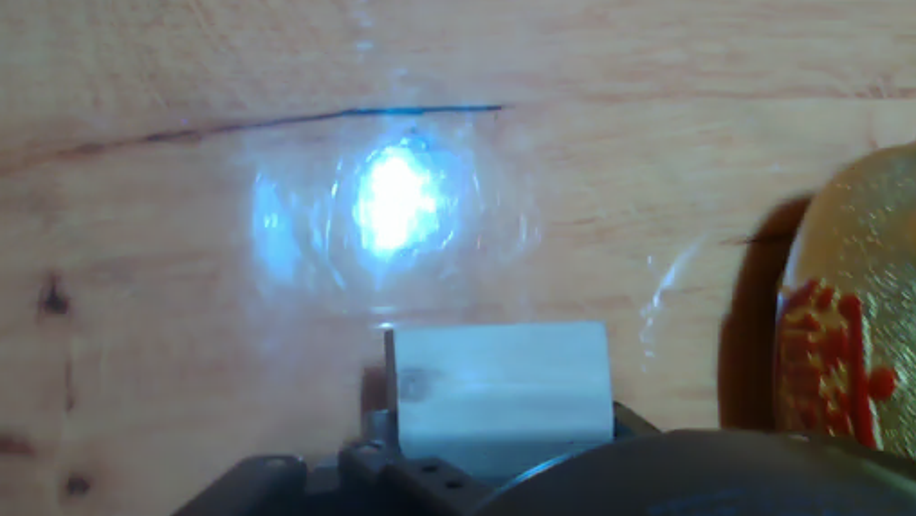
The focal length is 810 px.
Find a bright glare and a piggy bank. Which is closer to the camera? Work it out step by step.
Bright glare: at (397, 208), depth ≈ 32.9 cm
Piggy bank: at (850, 291), depth ≈ 25.0 cm
Compare the depths: 25.0 < 32.9
Answer: piggy bank
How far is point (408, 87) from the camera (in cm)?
33.4
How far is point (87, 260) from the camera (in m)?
0.327
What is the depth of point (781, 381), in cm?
27.6
